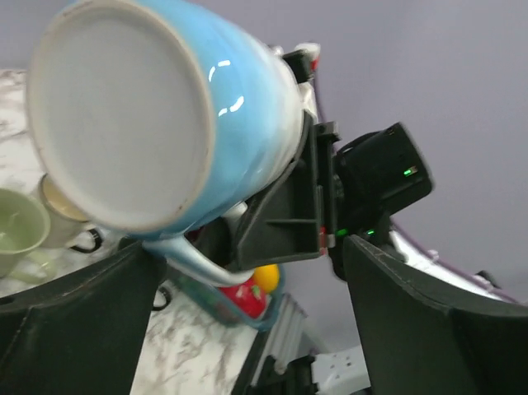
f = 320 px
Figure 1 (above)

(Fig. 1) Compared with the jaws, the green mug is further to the left in the image.
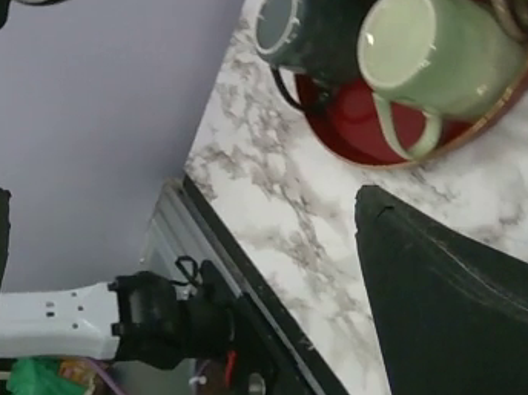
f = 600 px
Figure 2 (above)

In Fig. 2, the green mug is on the right.
